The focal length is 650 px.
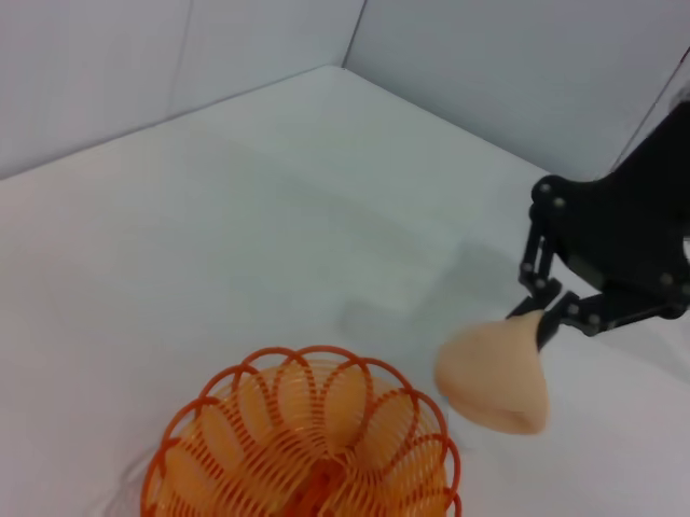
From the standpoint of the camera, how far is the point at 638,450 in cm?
46.9

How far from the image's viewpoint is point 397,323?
1.601 feet

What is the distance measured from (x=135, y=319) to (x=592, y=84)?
63.3 cm

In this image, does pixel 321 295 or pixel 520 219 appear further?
pixel 520 219

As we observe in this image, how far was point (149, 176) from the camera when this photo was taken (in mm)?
528

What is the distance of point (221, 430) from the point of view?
0.32 m

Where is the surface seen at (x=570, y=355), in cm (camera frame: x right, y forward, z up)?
(18.8, 53.5, -7.7)

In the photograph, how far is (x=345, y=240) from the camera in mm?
554

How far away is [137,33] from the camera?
508 mm

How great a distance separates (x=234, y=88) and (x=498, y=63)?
1.141 ft

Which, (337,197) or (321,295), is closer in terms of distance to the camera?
(321,295)

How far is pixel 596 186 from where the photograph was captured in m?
0.33

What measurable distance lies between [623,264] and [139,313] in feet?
0.90

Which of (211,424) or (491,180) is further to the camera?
(491,180)

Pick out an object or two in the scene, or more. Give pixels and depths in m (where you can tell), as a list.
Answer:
- basket (292, 432): 0.347 m
- pastry (495, 377)

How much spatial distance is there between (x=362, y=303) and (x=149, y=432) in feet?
0.65

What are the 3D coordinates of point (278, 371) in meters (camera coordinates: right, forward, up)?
(-0.031, 0.342, -0.057)

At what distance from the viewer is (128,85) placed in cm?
53.4
